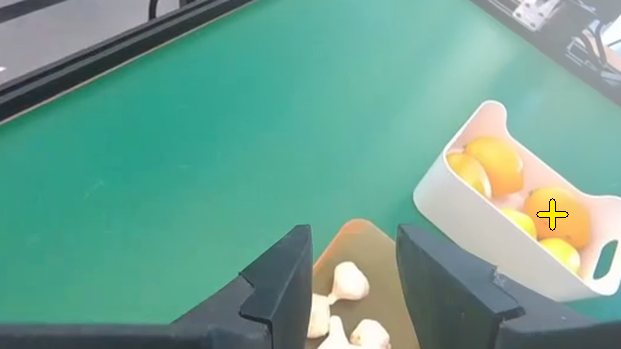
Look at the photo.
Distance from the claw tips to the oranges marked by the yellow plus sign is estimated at 38.5 cm.
